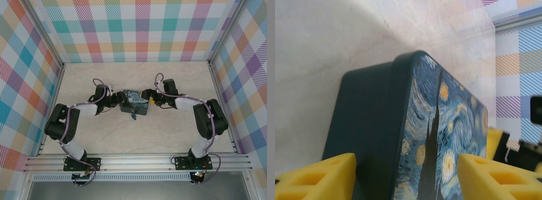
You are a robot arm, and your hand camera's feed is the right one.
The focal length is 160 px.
Is the gap between the fingertips and the box near (400,137) smaller than 1.8 inches?
[A] Yes
[B] No
A
